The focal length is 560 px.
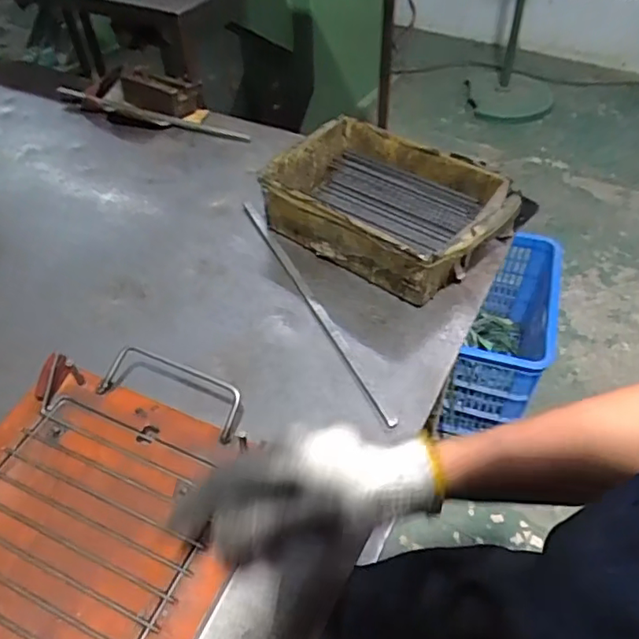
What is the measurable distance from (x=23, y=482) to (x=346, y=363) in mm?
297

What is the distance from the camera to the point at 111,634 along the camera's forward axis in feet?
1.269

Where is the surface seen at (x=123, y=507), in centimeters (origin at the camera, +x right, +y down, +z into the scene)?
(-15.6, 14.9, 44.7)

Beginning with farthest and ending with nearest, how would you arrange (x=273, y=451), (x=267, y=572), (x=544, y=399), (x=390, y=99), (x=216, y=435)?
(x=390, y=99), (x=544, y=399), (x=216, y=435), (x=267, y=572), (x=273, y=451)

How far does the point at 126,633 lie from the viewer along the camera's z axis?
38.7 centimetres

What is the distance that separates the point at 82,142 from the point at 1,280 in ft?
1.014

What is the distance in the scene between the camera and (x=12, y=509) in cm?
44.4

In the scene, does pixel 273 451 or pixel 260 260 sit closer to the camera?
pixel 273 451

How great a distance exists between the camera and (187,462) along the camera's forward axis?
47.0 cm

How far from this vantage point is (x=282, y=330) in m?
0.579

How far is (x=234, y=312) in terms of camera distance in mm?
601

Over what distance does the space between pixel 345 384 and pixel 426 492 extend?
0.640ft

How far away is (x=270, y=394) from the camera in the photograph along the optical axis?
0.525 meters

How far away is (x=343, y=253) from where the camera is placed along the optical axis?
2.049ft

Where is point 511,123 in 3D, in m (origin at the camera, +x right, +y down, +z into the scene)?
(0.716, -0.728, 2.093)

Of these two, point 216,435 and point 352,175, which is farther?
point 352,175

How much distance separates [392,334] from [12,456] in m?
0.363

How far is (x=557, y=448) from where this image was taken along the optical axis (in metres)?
0.373

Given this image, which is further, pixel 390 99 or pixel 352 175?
pixel 390 99

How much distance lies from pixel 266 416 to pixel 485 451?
216 mm

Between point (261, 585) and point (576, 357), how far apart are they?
123.0cm

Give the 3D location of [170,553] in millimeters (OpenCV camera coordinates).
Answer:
(-112, 175, 421)

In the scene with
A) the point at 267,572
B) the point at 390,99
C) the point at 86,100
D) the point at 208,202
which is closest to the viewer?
the point at 267,572
